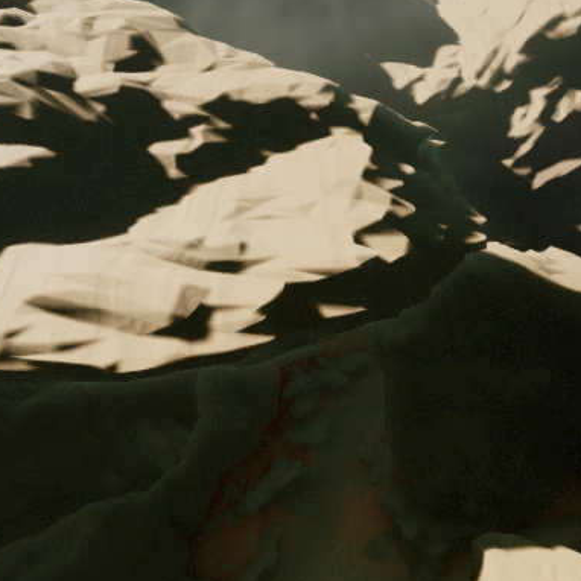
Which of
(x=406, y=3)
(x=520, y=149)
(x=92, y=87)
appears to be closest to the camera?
(x=92, y=87)

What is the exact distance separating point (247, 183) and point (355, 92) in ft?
153

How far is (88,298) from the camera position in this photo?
12.2 metres

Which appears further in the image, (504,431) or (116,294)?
(504,431)

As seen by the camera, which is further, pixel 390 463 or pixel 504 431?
pixel 390 463

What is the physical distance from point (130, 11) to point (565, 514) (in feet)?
89.3

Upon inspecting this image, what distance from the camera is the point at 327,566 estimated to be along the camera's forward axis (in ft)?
74.8

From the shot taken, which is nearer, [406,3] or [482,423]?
[482,423]

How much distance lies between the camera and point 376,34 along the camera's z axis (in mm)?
58675

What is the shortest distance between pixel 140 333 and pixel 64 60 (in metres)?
12.5

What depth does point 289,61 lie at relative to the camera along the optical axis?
5722cm

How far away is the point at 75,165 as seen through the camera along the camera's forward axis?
49.4ft

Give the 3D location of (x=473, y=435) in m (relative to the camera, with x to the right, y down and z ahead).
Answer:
(7.96, 6.15, 20.91)

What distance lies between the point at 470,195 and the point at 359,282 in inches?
1629

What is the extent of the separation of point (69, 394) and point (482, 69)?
52.2m

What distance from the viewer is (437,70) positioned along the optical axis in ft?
174

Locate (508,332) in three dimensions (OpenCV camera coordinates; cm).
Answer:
(1048, 199, 2237)

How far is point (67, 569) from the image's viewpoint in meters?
17.7

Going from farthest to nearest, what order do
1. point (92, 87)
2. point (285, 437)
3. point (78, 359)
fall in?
1. point (285, 437)
2. point (92, 87)
3. point (78, 359)

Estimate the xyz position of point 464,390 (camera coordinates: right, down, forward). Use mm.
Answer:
(8010, 4468, 21954)

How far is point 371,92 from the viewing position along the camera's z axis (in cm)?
5449

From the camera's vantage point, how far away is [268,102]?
16035mm

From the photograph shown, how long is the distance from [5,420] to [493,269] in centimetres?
2018
